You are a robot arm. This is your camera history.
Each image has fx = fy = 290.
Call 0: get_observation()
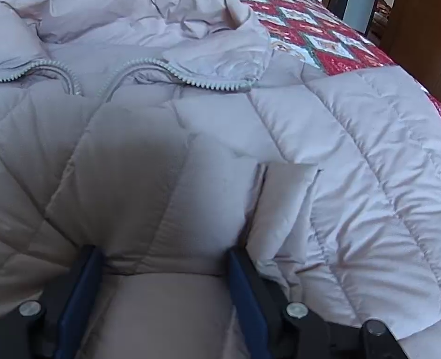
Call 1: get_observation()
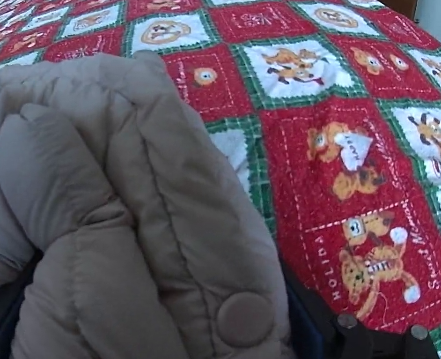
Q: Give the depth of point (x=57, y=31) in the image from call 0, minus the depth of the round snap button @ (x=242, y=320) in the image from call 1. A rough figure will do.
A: 150 millimeters
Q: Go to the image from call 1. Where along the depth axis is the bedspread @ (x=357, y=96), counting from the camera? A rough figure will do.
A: 185 millimeters
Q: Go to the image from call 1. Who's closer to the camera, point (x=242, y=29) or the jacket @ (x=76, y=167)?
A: the jacket @ (x=76, y=167)
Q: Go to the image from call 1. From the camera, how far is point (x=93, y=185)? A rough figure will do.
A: 82 millimeters
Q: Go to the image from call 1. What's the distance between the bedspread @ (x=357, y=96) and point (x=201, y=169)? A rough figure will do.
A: 157 millimeters
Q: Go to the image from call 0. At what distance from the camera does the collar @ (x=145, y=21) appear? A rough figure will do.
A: 253 millimeters
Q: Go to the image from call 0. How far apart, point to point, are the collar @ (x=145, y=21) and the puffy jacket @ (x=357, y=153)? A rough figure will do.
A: 235 millimeters
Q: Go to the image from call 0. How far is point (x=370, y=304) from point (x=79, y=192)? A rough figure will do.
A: 123 millimeters
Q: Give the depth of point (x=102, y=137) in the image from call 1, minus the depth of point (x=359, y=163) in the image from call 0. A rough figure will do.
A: -40 millimeters
